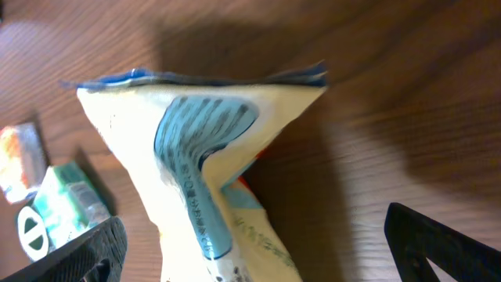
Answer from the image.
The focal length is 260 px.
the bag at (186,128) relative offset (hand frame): left: 22 millimetres, up: 37 millimetres and forward: 12 millimetres
